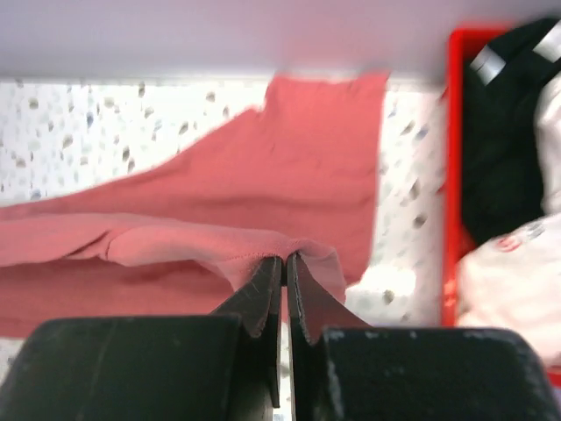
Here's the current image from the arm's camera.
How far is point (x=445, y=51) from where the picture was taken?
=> It's about 50.1 cm away.
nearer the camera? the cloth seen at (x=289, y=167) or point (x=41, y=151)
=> The cloth seen at (x=289, y=167) is the nearer one.
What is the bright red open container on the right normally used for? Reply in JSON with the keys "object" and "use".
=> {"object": "red open container", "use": "holding or storing items"}
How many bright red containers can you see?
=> One
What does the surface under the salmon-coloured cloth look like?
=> White with dark speckles
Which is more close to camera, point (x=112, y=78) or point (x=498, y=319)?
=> Point (x=498, y=319) is closer to the camera.
